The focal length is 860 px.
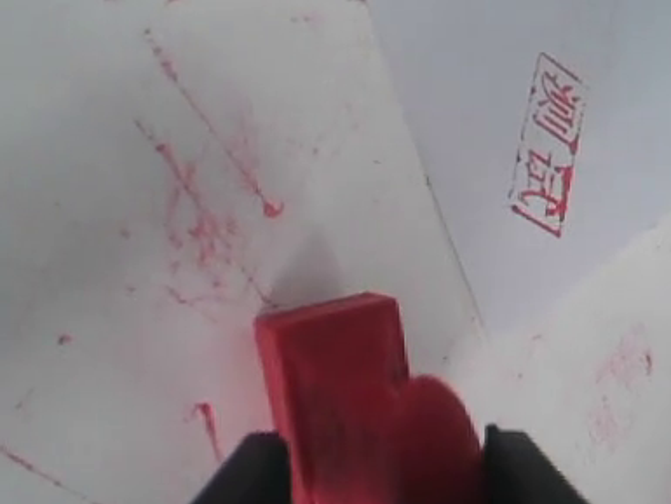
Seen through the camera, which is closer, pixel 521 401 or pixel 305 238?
pixel 305 238

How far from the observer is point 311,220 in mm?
160

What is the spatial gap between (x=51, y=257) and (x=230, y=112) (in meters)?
0.040

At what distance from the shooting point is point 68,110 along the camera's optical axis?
133 mm

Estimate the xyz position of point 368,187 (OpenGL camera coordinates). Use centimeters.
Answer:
(0.7, 1.3, -16.8)

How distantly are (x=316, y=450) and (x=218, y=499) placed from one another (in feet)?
0.109

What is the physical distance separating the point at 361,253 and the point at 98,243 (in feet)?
0.171

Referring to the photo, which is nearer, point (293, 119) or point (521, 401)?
point (293, 119)

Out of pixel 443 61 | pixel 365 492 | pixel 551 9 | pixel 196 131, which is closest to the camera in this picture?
pixel 365 492

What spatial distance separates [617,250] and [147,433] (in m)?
0.131

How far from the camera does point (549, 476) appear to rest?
3.91 inches

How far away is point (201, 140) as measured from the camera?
0.147 metres

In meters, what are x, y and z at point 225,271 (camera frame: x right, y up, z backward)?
(-0.019, -0.003, -0.148)

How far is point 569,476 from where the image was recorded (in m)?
0.202

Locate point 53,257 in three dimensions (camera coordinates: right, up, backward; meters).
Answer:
(-0.042, -0.001, -0.131)

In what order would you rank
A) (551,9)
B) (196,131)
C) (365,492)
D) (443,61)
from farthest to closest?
(551,9), (443,61), (196,131), (365,492)

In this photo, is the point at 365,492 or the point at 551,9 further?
the point at 551,9

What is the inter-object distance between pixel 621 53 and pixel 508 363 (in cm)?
8.9

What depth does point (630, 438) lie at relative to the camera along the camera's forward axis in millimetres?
218

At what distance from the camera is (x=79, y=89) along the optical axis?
0.134 m

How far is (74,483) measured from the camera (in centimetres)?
13.2

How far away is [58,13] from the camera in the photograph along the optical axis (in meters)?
0.133

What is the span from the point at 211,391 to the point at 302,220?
0.115 ft
